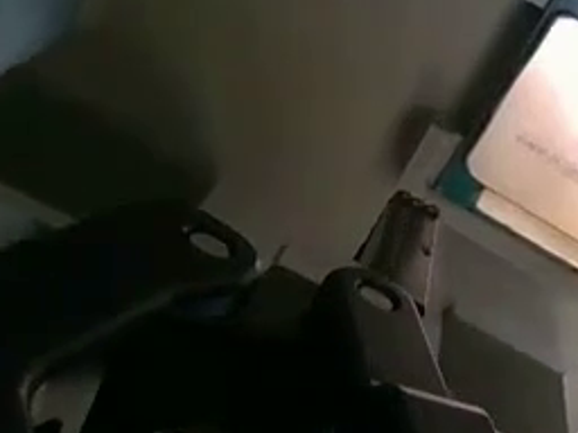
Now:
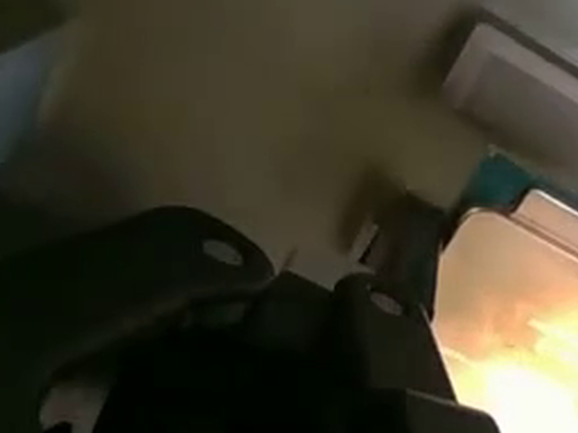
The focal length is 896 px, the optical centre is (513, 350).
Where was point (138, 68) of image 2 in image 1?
out of view
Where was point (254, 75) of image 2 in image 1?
out of view
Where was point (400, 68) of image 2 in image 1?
out of view
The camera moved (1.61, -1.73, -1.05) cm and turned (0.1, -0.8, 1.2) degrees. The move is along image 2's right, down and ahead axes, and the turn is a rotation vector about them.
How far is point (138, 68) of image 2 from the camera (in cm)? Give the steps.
In image 1: out of view, so can't triangulate
Depth: about 18.3 cm
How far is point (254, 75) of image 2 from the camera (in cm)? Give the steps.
In image 1: out of view, so can't triangulate
Depth: about 18.4 cm
